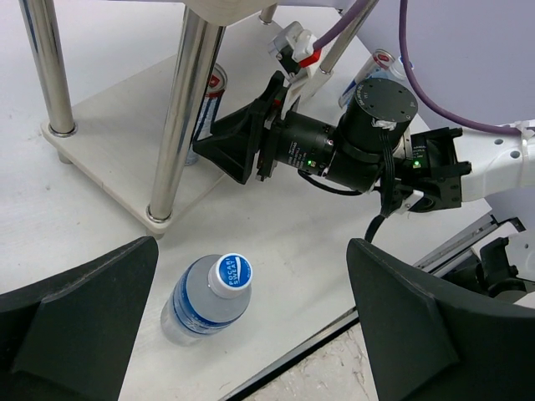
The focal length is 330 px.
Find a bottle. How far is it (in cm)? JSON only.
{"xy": [211, 296], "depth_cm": 25.2}
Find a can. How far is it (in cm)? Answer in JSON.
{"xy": [381, 58], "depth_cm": 62.2}
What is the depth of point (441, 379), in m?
0.072
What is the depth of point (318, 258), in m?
0.517
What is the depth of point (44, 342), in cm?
7.4
